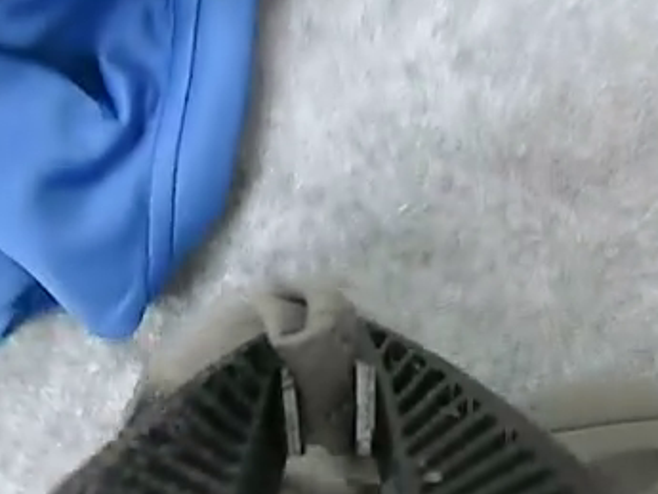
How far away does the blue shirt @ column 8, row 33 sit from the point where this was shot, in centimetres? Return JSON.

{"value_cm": 21.4}

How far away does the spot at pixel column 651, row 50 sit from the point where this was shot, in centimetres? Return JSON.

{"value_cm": 24.9}

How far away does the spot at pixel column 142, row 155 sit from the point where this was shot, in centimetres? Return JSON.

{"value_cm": 21.9}

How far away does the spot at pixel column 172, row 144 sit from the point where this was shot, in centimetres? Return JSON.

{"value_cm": 22.0}

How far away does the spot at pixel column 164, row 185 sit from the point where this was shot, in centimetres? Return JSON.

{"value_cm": 22.2}

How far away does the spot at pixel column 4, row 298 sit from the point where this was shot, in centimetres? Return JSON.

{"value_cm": 22.9}

